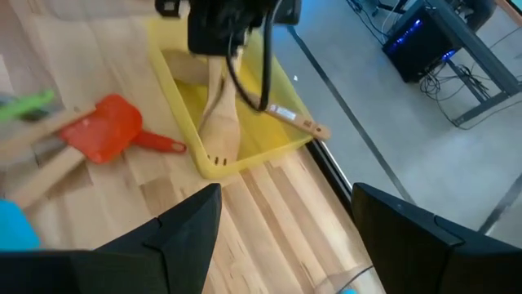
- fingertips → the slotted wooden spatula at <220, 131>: 28 centimeters.
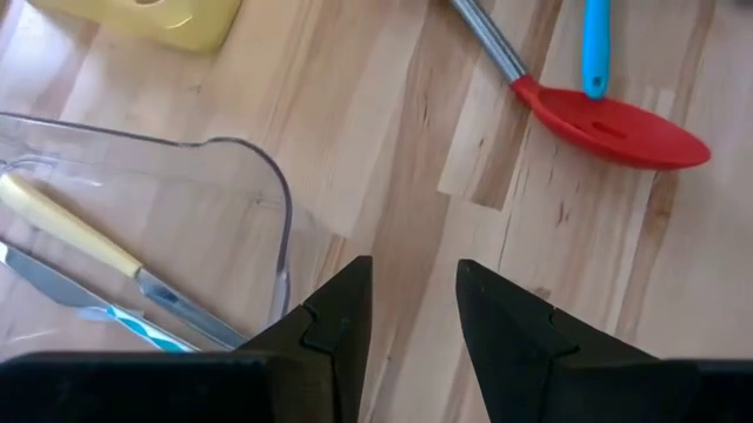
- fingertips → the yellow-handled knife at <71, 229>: 25 centimeters.
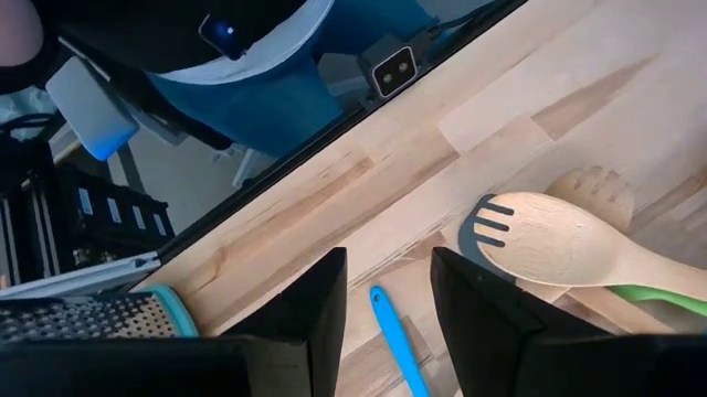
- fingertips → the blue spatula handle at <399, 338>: 21 centimeters.
